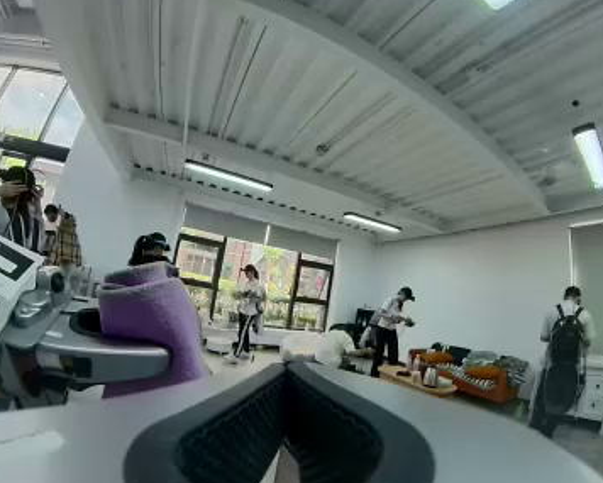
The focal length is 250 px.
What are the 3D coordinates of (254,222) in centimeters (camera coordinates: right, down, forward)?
(-96.6, -38.9, 526.2)

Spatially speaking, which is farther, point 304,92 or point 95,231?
point 95,231

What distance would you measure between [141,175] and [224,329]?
3.258 meters

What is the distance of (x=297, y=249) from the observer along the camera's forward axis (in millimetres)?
5587

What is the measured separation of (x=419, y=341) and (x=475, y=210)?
263.7cm

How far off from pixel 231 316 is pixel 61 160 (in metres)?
4.608

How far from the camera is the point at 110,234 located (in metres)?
3.895

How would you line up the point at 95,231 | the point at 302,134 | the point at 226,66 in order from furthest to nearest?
the point at 95,231
the point at 302,134
the point at 226,66

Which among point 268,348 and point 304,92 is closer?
point 304,92

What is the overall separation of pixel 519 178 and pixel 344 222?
3923 millimetres

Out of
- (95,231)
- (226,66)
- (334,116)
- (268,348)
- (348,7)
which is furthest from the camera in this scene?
(268,348)

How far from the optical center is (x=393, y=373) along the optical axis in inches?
110.91

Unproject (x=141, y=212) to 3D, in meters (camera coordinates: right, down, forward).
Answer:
(-2.909, -0.520, 4.182)

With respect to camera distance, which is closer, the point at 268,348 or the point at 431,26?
the point at 431,26

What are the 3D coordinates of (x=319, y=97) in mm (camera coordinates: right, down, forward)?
(165, -1264, 2081)

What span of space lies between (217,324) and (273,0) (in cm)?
484.8

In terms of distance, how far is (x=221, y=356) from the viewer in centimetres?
386.4

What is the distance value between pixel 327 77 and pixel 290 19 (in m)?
0.710

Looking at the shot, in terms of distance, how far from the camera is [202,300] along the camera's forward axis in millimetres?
4743

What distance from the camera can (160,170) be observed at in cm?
413.6

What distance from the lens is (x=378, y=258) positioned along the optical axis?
20.157 ft

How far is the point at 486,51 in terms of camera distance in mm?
1270

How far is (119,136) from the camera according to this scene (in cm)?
292.4
